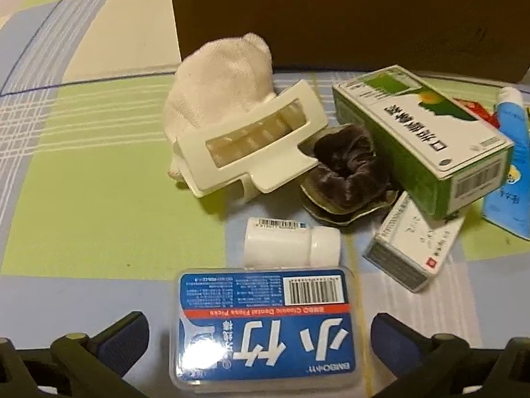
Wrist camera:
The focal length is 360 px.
(1) need width of the dental floss case
Solution: Approx. 54 millimeters
(2) How far from the camera would you say the dental floss case is?
Solution: Approx. 147 millimeters
(3) How long is the dental floss case, as best you can tell?
Solution: Approx. 81 millimeters
